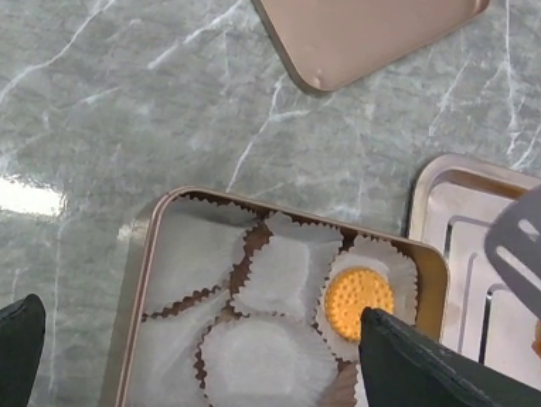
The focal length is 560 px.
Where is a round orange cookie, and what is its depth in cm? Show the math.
Location: (357, 290)
Edges: (330, 322), (384, 278)
Size in pixels = √((384 - 330)² + (322 - 278)²) = 70 px
True size ≈ 4.8 cm
Distance = focal length × true size / size in pixels = 560 × 4.8 / 70 = 38.4 cm
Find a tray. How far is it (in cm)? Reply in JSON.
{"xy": [460, 193], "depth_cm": 40.9}
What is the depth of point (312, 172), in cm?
37.1
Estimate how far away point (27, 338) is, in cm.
13.8
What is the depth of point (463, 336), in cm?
40.6
